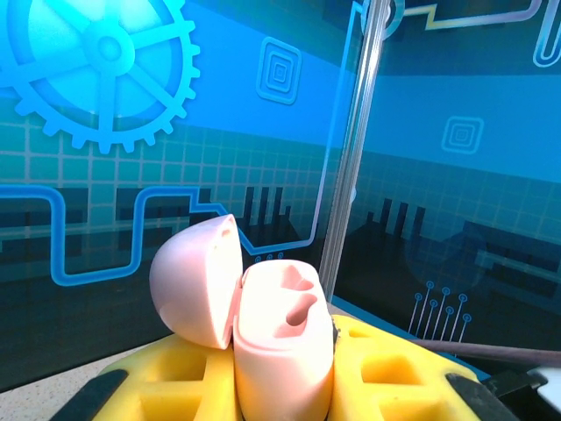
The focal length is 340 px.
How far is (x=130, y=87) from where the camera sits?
50.5 cm

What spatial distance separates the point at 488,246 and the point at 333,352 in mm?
763

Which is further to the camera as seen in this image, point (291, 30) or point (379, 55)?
point (379, 55)

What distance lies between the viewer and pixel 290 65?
71.6 cm

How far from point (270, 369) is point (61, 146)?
1.680ft

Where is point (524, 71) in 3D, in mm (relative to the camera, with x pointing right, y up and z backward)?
(470, 266, -649)

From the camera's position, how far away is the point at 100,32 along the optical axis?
1.514ft

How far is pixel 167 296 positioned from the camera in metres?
0.065

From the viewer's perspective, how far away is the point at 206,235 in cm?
7.7

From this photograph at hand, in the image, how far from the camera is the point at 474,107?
712 millimetres

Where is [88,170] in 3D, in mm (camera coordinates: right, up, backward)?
(-278, 57, -493)

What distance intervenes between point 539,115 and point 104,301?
847 millimetres

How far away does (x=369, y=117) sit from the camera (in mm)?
880

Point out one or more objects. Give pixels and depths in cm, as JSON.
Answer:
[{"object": "pink case", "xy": [280, 342], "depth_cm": 6.2}]

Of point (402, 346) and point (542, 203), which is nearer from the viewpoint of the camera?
point (402, 346)

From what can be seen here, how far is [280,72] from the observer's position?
27.61 inches

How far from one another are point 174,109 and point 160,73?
0.058m

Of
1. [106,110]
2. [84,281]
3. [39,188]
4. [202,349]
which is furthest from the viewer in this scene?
[84,281]
